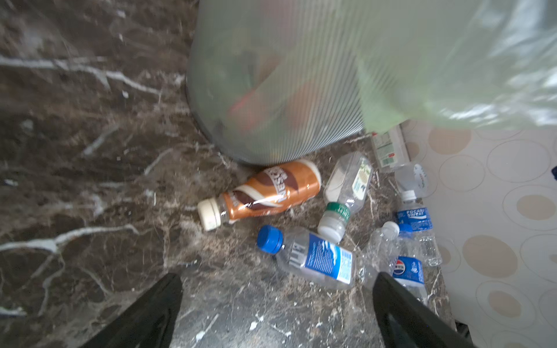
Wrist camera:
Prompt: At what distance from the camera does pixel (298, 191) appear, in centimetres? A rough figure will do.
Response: 26 centimetres.

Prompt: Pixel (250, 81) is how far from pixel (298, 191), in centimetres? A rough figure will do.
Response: 14 centimetres.

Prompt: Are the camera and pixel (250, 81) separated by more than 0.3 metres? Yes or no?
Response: No.

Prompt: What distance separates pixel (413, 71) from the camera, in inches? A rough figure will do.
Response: 4 inches.

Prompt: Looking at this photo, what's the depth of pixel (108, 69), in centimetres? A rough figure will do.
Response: 22 centimetres.

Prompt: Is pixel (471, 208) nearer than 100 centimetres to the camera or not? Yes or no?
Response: Yes.

